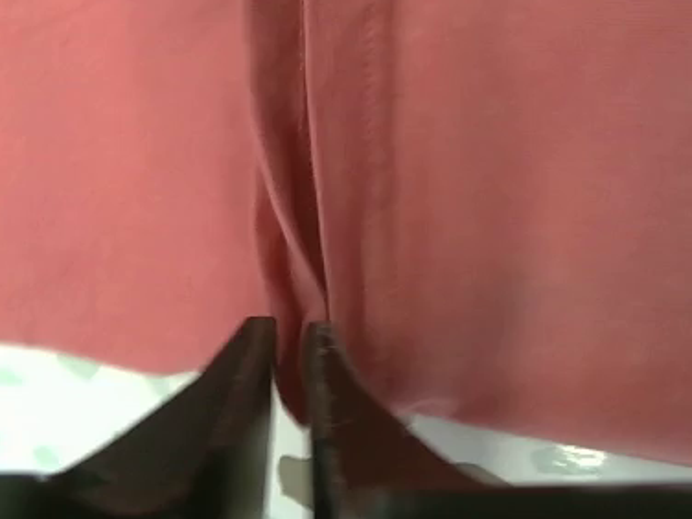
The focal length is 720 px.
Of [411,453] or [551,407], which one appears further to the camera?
[551,407]

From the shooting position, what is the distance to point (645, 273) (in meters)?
0.140

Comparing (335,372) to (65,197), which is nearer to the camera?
(335,372)

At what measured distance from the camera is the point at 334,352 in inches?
4.82

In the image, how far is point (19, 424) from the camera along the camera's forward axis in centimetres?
23.2

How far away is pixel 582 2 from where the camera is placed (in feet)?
0.442

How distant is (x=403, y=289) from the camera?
156 millimetres

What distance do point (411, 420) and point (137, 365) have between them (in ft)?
0.265

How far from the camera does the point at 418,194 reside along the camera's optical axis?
152 millimetres

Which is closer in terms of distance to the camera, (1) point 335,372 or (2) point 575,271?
(1) point 335,372

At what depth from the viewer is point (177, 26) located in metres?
0.181

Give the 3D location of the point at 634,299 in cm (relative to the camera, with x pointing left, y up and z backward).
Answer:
(-5.6, -0.8, -14.1)

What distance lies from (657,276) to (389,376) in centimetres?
5.9

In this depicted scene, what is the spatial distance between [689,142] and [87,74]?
151mm

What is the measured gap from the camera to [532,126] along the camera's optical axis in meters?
0.142

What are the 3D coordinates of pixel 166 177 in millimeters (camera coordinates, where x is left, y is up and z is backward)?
(48, 22, -189)

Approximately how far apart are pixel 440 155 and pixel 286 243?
0.135ft
